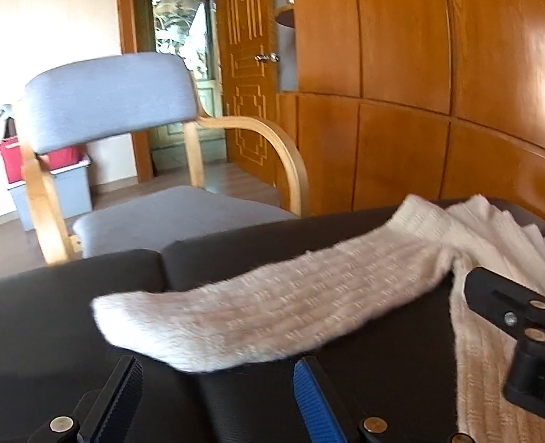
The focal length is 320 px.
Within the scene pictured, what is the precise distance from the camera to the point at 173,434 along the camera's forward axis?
15.9cm

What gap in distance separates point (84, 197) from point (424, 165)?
5.990 feet

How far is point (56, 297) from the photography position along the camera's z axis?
274mm

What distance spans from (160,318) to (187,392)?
0.06 metres

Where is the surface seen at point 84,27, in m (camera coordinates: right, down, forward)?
(-1.180, -1.429, 1.622)

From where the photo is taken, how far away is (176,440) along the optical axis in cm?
15.6

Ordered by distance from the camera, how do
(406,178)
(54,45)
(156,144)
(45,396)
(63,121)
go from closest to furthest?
1. (45,396)
2. (63,121)
3. (406,178)
4. (54,45)
5. (156,144)

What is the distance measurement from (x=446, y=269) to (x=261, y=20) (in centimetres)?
192.4

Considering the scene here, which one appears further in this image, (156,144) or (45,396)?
(156,144)

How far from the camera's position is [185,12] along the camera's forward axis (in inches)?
126.00

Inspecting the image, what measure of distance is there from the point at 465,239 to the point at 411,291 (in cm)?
13.6

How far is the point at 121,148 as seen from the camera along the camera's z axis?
2.09 meters

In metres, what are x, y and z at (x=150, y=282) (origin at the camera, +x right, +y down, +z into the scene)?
(-0.127, 0.062, 0.310)

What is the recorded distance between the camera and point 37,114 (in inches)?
21.68

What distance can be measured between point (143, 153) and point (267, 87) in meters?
1.03

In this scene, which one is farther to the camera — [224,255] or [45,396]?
[224,255]

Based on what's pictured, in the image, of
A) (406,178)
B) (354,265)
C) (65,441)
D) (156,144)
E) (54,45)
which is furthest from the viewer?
(156,144)

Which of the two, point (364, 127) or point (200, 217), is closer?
point (200, 217)

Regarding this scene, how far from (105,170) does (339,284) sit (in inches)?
87.13

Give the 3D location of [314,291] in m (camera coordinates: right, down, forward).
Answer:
(0.040, 0.063, 0.286)

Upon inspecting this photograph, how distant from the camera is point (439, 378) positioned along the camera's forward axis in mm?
207

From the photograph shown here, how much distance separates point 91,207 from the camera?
179.0cm

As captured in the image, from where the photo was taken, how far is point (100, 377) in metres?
0.19
